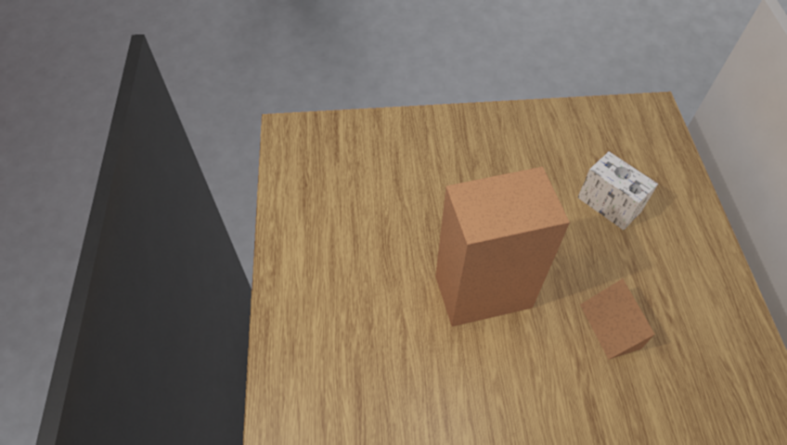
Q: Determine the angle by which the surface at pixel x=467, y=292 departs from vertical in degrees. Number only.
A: 0
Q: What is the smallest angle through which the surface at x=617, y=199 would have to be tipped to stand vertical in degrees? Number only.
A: 0
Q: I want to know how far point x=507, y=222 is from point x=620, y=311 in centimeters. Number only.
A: 27.9
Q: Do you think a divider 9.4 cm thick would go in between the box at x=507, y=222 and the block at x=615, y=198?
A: yes
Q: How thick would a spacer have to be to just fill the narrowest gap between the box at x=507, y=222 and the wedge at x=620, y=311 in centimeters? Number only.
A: 7.3
